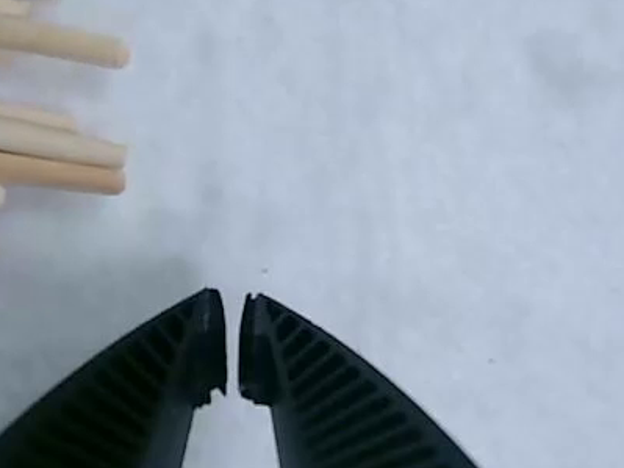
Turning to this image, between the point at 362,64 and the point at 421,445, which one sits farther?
the point at 362,64

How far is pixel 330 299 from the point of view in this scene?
0.171 m

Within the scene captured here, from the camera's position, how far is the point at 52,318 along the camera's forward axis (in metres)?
0.150

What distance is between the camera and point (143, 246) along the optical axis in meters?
0.157

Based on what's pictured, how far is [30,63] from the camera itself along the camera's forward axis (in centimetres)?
15.2

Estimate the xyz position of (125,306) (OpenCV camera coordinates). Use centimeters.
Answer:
(-4.1, 1.6, 15.5)

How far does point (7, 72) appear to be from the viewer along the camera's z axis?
151 mm

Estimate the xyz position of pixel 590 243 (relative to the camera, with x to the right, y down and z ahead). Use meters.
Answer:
(0.075, 0.003, 0.195)

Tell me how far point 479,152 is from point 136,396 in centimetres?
11.9

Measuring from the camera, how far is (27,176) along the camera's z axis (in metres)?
0.142

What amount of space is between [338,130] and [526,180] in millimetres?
54

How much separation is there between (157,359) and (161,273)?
0.158 feet

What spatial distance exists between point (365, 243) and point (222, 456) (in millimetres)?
61

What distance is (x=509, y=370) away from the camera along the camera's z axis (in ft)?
0.605

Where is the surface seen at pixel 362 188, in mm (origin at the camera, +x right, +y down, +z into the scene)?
(12, -11, 176)

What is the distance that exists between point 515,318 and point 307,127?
7.3 centimetres

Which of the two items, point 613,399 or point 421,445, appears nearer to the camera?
point 421,445

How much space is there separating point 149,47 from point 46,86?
0.082ft

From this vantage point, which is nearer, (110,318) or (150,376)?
(150,376)

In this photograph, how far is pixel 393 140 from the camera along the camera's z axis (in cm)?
18.0

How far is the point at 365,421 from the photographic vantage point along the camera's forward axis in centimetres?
9.8
